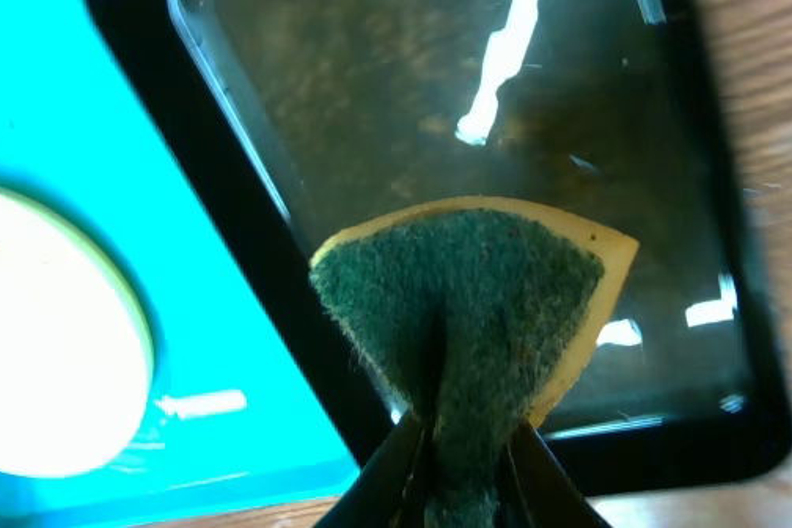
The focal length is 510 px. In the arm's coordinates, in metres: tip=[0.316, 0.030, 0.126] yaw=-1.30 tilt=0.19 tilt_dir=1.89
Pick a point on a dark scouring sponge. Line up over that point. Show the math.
Dark scouring sponge: at (486, 275)
Spot straight below the gripper: (461, 430)
Error right in the image ≈ 0.003 m
Error up in the image ≈ 0.031 m
Image right, in the arm's axes = (cos(yaw), sin(yaw)) = (cos(-1.30), sin(-1.30)) = (0.267, -0.964)
Image up, in the arm's axes = (-sin(yaw), cos(yaw)) = (0.964, 0.267)
Move = error right · image right + error up · image up = 0.003 · (0.267, -0.964) + 0.031 · (0.964, 0.267) = (0.031, 0.005) m
Target = tip + move = (0.316, 0.030) + (0.031, 0.005) = (0.347, 0.035) m
Length of the move = √(0.031² + 0.005²) = 0.031 m
Lined up to begin with (within 0.02 m)? 0.031 ≥ 0.02, so no
